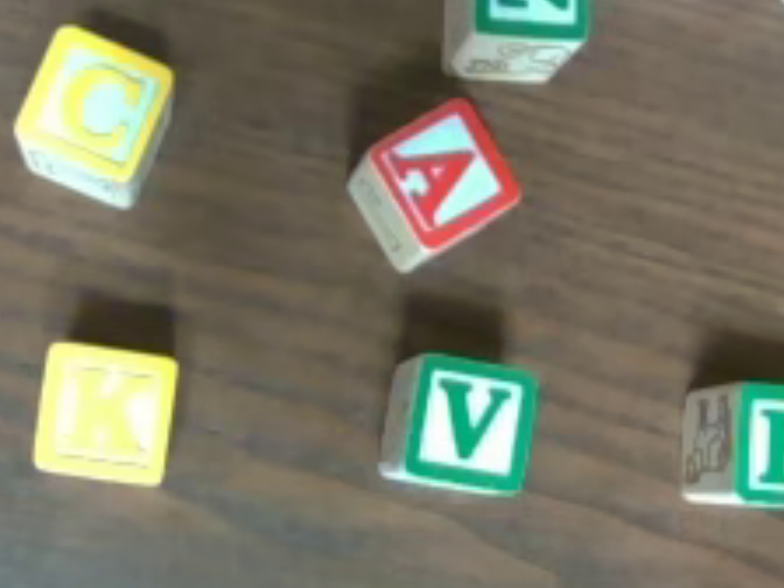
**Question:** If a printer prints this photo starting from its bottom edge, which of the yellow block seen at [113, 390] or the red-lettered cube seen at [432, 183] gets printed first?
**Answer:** the yellow block

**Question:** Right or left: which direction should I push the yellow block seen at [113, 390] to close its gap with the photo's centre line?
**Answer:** right

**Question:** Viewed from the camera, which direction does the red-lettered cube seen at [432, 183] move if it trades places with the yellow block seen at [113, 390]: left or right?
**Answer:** left

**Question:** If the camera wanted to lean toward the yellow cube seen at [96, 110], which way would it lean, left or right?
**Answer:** left

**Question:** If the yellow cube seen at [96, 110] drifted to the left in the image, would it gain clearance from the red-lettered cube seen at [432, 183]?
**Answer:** yes

